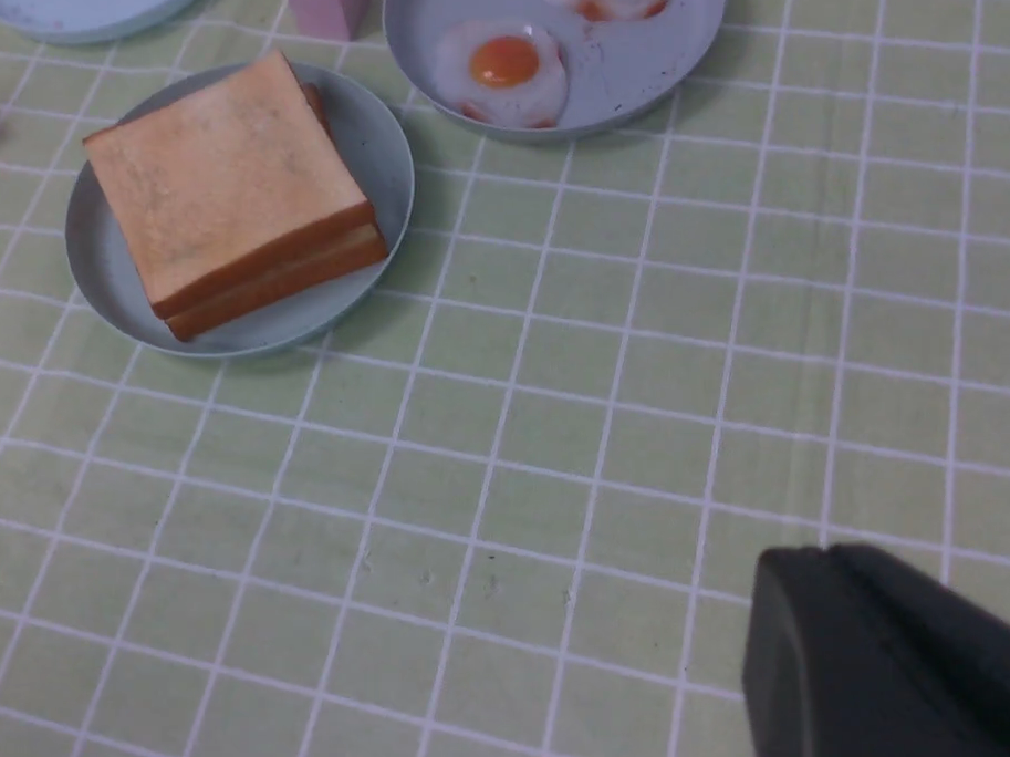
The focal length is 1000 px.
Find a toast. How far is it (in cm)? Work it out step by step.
Position in the image: (229, 187)
Endpoints: (123, 232), (328, 138)
Apparent size = √((328 - 123)² + (232 - 138)²) = 226 px
Actual size ≈ 11.2 cm
Distance from the camera = focal length × actual size / apparent size = 1000 × 11.2 / 226 = 49.6 cm
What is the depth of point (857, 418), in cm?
44.6
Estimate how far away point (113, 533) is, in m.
0.473
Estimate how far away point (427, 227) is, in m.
0.525
